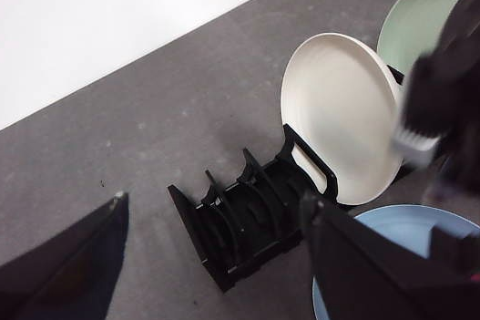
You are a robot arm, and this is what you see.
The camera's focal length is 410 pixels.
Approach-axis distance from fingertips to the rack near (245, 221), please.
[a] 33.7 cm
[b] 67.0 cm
a
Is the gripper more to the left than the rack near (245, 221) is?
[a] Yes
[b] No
a
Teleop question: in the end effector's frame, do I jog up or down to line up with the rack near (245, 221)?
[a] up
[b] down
b
